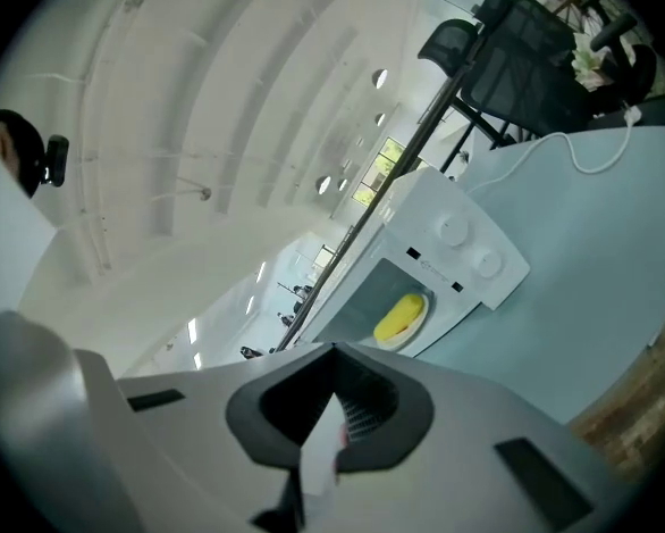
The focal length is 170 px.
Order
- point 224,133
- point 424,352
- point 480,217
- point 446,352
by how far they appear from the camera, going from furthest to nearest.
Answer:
1. point 224,133
2. point 424,352
3. point 446,352
4. point 480,217

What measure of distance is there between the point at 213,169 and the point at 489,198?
375.1 centimetres

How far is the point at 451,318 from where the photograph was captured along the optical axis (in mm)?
292

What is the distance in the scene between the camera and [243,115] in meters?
2.24

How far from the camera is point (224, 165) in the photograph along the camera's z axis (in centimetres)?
266.2

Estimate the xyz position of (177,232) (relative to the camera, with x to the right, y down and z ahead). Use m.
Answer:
(-2.873, -0.605, 2.528)

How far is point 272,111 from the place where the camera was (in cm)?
265.6

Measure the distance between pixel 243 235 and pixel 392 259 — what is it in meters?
4.23

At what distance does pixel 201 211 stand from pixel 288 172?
273.4 centimetres

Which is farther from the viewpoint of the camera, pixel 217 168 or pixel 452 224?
pixel 217 168

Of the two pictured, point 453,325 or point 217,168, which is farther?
point 217,168

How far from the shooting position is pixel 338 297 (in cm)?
31.6

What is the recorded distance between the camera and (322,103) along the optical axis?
3.50 metres

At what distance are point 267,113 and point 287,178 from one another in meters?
2.16

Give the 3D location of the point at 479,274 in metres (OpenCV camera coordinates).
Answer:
(0.220, 0.014, 0.210)

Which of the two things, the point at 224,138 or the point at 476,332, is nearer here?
the point at 476,332

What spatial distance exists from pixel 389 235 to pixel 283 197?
5.50 meters

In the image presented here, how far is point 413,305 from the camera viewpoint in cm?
33.8

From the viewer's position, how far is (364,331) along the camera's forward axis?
49.8 cm

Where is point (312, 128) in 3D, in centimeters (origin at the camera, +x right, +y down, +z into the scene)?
(-57.4, -382.5, 399.0)

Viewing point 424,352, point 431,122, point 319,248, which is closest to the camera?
point 424,352

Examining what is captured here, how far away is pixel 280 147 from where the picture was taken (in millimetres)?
3592

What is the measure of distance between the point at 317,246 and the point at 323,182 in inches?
93.85
